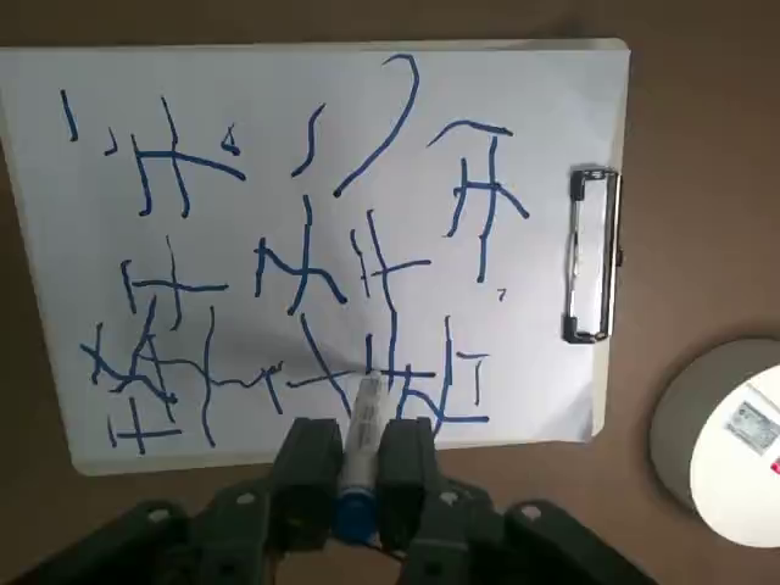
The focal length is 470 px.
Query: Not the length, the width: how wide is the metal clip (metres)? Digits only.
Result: 0.031
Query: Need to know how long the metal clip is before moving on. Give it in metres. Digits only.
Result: 0.097
